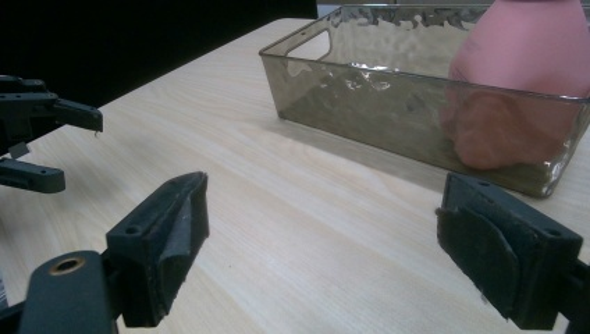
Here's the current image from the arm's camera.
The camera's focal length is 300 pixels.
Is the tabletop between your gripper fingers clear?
Yes, there is only bare tabletop between them.

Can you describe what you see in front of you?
I see a light wood-grain table with a translucent, smoky plastic bin towards the back right, and a pink object inside it. My dark gripper fingers are open in the foreground, and another dark mechanical part reaches in from the left. The area beyond the table on the left is very dark.

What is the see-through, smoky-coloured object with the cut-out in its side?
It is a translucent plastic bin with a handle hole.

Quick one: the pink bottle at column 522, row 77 or the bin at column 376, row 98, which is farther out from the camera?
the bin

